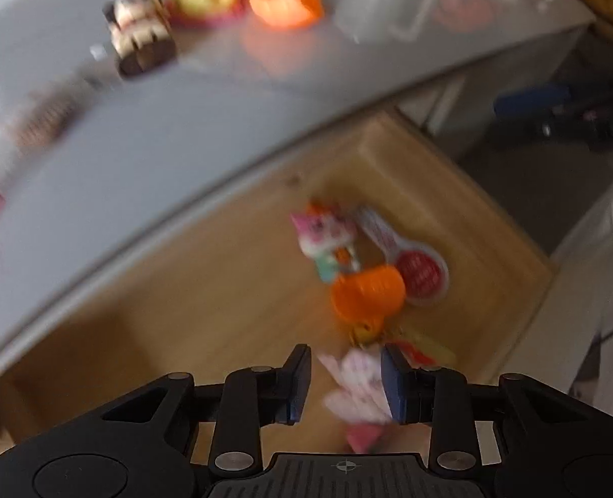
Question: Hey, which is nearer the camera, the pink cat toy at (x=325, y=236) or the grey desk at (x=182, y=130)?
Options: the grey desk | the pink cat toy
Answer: the grey desk

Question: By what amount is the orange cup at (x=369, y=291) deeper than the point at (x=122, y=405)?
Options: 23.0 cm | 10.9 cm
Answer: 23.0 cm

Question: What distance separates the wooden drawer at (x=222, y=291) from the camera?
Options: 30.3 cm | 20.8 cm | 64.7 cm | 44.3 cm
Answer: 30.3 cm

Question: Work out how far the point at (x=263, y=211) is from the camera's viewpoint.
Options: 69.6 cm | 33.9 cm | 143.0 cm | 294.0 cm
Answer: 33.9 cm

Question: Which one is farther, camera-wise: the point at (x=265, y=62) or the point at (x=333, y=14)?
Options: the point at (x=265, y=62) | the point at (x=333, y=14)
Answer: the point at (x=333, y=14)

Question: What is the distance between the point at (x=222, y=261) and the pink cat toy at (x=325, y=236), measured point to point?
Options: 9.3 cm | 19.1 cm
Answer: 9.3 cm

